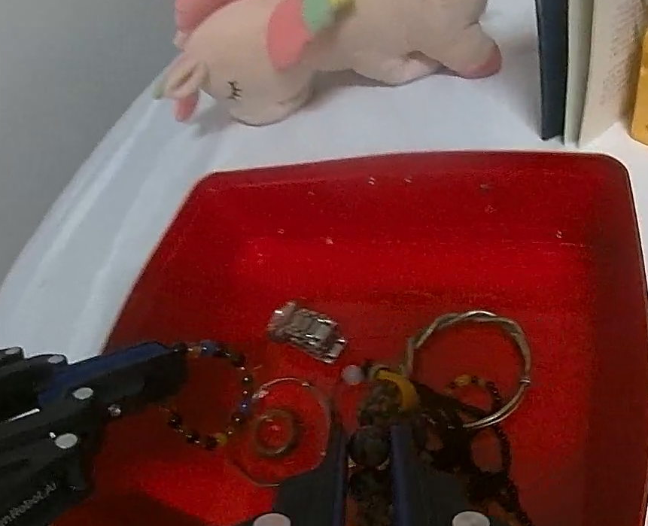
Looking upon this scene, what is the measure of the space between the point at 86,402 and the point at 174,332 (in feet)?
0.470

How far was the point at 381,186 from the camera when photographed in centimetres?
25.5

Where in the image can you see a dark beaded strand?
(369, 452)

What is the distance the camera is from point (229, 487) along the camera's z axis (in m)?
0.223

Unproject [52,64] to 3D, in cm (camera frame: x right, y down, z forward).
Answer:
(-74.7, -56.0, 102.1)

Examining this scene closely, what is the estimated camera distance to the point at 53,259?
1.545ft

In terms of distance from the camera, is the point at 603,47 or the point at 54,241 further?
the point at 54,241

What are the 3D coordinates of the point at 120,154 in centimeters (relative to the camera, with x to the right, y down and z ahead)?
(-27.0, -14.8, 56.1)

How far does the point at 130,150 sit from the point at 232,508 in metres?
0.483

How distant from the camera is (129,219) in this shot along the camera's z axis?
1.439ft

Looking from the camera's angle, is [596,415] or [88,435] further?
[596,415]

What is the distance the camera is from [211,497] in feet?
0.729

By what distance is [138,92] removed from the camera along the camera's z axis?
1309 mm

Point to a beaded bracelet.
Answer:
(218, 399)

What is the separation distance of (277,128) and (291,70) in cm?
6.6

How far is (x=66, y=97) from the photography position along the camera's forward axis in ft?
3.564

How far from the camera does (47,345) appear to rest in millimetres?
374

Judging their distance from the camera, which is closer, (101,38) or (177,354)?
(177,354)

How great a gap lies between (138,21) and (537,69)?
133.7 centimetres
